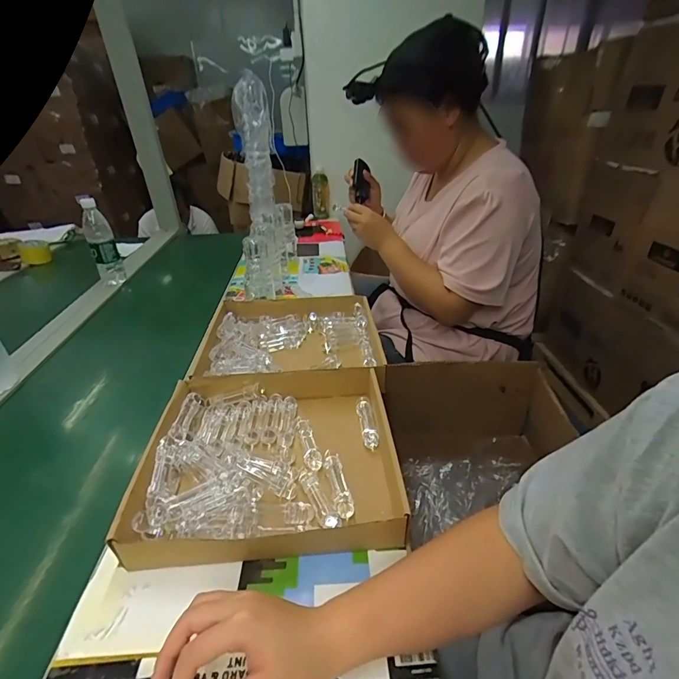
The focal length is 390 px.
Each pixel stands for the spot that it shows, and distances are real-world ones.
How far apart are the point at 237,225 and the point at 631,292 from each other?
190.9cm

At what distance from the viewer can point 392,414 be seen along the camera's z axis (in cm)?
97.6

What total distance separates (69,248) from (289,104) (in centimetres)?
122.9

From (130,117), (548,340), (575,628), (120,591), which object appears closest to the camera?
(575,628)

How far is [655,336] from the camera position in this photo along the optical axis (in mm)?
1222

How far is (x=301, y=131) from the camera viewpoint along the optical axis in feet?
6.72

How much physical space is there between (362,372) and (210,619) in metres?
0.39

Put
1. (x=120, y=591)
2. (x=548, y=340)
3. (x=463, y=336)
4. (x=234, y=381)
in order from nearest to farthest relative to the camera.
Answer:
(x=120, y=591), (x=234, y=381), (x=463, y=336), (x=548, y=340)

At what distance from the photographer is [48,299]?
1.35 metres

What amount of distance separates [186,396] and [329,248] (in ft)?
3.14

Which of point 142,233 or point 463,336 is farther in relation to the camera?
point 142,233

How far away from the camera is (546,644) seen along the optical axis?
1.363 feet

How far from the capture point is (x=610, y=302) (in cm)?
144.3

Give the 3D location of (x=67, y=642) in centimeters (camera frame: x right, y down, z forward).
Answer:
(-24.9, 27.7, 35.6)

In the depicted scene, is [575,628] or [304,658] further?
[304,658]

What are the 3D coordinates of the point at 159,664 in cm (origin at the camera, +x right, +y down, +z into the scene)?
(-13.4, 24.2, 29.0)

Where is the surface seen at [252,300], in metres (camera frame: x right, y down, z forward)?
(-0.192, -0.085, 0.857)

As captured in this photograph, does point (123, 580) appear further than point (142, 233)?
No

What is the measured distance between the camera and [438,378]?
91.5 cm

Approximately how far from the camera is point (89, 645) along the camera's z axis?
354mm

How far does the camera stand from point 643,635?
0.23m

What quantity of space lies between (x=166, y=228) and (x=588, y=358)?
183.5 centimetres

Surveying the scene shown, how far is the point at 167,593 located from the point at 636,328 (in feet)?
5.00
